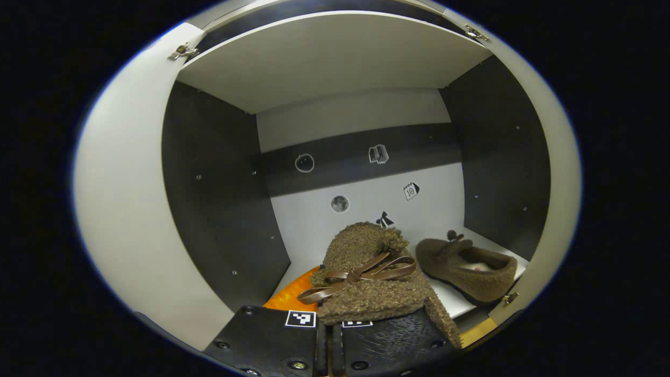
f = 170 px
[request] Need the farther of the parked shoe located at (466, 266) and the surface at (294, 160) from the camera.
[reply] surface at (294, 160)
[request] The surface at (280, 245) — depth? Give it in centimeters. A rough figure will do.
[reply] 39
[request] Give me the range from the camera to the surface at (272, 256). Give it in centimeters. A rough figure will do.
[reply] 33
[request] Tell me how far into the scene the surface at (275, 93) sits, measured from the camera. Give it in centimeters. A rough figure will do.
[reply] 28
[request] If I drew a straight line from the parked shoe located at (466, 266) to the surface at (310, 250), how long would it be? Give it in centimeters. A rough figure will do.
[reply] 35
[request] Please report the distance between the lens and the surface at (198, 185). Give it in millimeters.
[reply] 164
